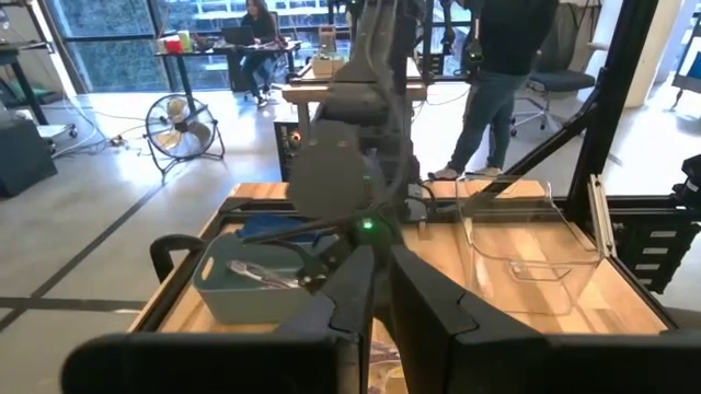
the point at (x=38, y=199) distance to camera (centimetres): 276
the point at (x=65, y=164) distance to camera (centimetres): 335
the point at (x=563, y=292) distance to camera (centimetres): 49
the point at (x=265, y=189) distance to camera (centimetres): 89
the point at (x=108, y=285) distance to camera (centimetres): 188
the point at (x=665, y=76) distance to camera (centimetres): 368
